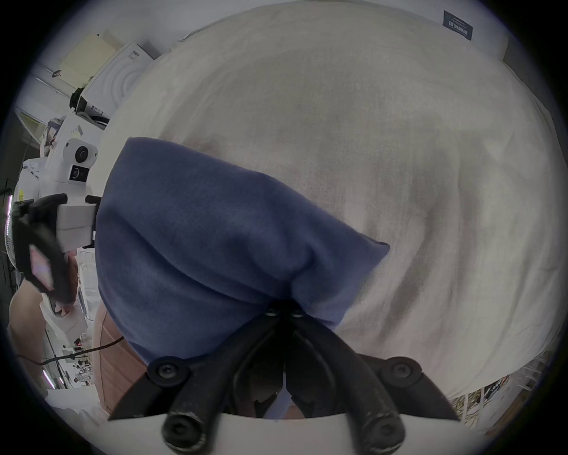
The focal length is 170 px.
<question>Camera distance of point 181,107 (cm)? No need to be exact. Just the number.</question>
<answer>15</answer>
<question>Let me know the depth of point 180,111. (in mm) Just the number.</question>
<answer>152</answer>
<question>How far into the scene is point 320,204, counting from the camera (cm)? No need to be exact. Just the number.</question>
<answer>9</answer>
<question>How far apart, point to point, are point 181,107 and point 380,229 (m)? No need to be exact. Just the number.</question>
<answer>0.25</answer>
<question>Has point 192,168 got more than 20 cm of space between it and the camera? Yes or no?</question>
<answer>No</answer>
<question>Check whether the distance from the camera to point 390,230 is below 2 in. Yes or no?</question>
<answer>No</answer>
